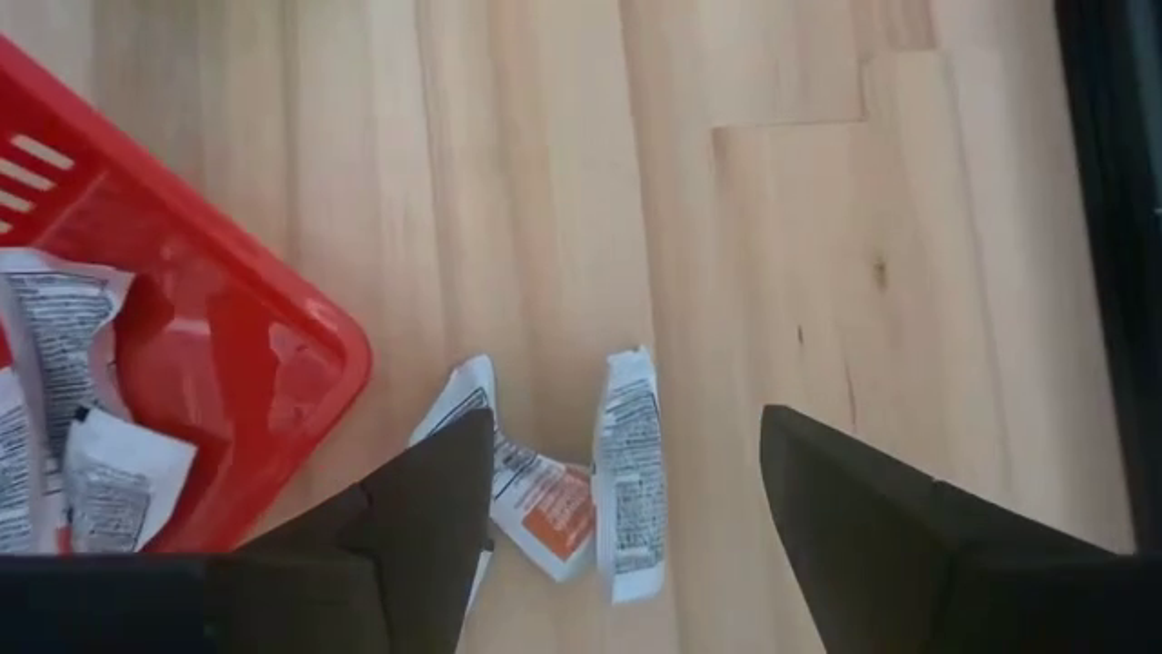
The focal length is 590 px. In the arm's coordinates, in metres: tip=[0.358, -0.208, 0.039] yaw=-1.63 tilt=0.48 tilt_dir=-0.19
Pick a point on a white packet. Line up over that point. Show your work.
White packet: pixel (627, 444)
Going straight down, the gripper lands at: (608, 422)
Gap right in the picture ≈ 0.005 m
Gap up in the picture ≈ -0.006 m
Picture right, in the arm's axes = (cos(yaw), sin(yaw)) = (cos(-1.63), sin(-1.63)) = (-0.059, -0.998)
Picture up, in the arm's axes = (-sin(yaw), cos(yaw)) = (0.998, -0.059)
Move = gap right * picture right + gap up * picture up = 0.005 * (-0.059, -0.998) + (-0.006) * (0.998, -0.059) = (-0.006, -0.005) m
Goal = tip + move = (0.358, -0.208) + (-0.006, -0.005) = (0.352, -0.213) m
Distance to move = sqrt((-0.006)^2 + (-0.005)^2) = 0.008 m
Lined up before moving (within 0.02 m)? 0.008 < 0.02, so yes
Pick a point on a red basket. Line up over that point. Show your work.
Red basket: pixel (244, 353)
Going straight down, the gripper lands at: (608, 422)
Gap right in the picture ≈ -0.093 m
Gap up in the picture ≈ 0.018 m
Picture right, in the arm's axes = (cos(yaw), sin(yaw)) = (cos(-1.63), sin(-1.63)) = (-0.059, -0.998)
Picture up, in the arm's axes = (-sin(yaw), cos(yaw)) = (0.998, -0.059)
Move = gap right * picture right + gap up * picture up = -0.093 * (-0.059, -0.998) + 0.018 * (0.998, -0.059) = (0.023, 0.092) m
Goal = tip + move = (0.358, -0.208) + (0.023, 0.092) = (0.381, -0.116) m
Distance to move = sqrt(0.023^2 + 0.092^2) = 0.095 m
Lined up before moving (within 0.02 m)? 0.095 >= 0.02, so no
